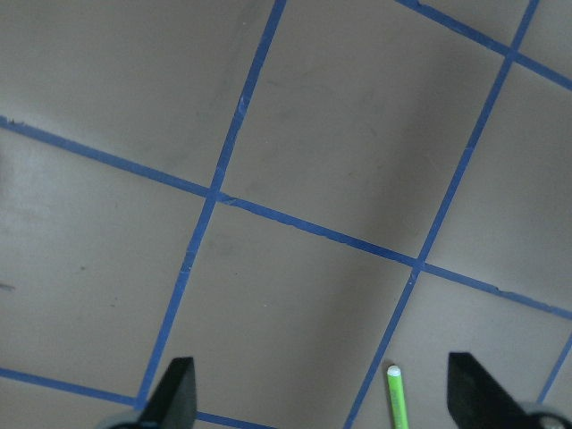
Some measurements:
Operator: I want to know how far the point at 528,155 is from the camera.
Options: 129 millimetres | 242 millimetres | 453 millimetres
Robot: 453 millimetres
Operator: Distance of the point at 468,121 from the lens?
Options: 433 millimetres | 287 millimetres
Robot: 433 millimetres
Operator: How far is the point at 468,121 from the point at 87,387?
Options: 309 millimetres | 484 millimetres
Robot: 484 millimetres
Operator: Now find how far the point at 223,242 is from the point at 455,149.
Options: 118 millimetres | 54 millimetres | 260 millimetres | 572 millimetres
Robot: 260 millimetres
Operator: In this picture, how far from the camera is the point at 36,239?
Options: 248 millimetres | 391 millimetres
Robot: 391 millimetres
